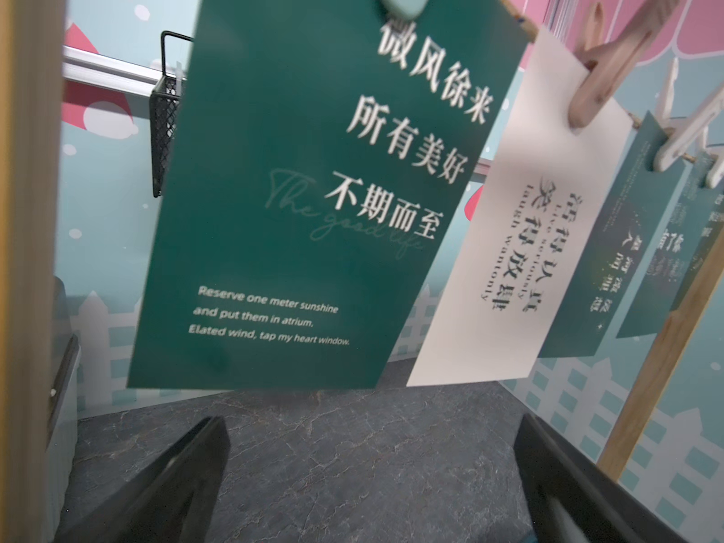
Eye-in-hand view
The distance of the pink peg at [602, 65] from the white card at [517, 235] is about 0.076 m.
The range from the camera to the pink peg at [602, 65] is 0.125 m.
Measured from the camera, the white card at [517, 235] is 0.160 m away.
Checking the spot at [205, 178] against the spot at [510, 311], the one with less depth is the spot at [205, 178].
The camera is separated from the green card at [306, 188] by 0.100 m.
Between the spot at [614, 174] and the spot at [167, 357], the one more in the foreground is the spot at [167, 357].
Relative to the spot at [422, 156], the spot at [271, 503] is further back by 0.261 m.
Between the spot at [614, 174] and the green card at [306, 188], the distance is 0.190 m.
